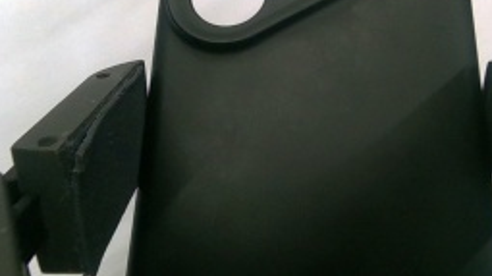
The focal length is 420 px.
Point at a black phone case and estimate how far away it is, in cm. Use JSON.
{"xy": [317, 199], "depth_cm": 7.9}
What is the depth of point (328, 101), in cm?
8.5
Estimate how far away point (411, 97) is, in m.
0.085
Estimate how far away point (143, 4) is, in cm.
18.6
